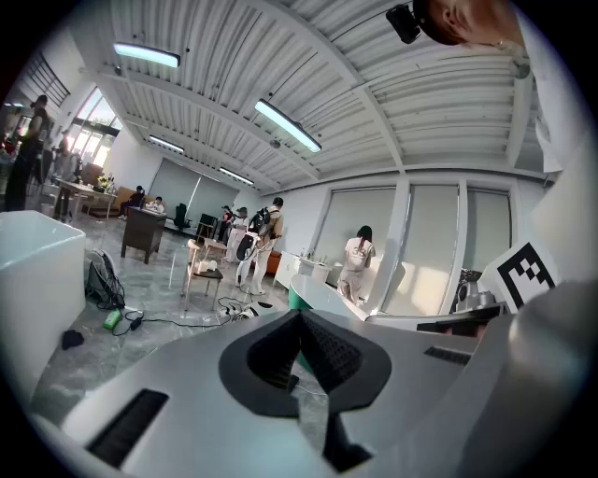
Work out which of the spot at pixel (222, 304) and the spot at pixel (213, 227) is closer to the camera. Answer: the spot at pixel (222, 304)
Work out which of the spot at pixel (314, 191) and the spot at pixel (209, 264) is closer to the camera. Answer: the spot at pixel (209, 264)
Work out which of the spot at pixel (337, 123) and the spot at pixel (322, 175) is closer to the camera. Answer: the spot at pixel (337, 123)
